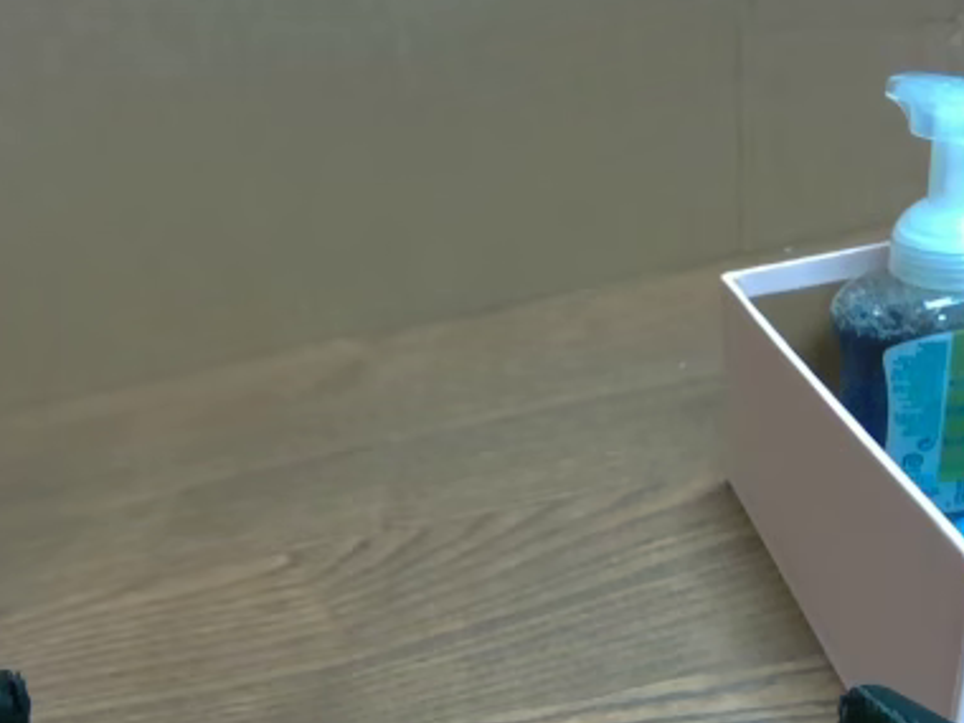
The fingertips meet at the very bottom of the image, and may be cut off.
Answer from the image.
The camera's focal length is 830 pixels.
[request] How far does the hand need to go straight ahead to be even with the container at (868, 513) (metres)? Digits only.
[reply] 0.126
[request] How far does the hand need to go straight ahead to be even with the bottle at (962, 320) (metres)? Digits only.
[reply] 0.192
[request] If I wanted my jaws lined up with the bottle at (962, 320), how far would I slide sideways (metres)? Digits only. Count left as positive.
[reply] -0.178
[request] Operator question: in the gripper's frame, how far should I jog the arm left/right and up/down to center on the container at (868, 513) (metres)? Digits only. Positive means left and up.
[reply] [-0.122, -0.052]
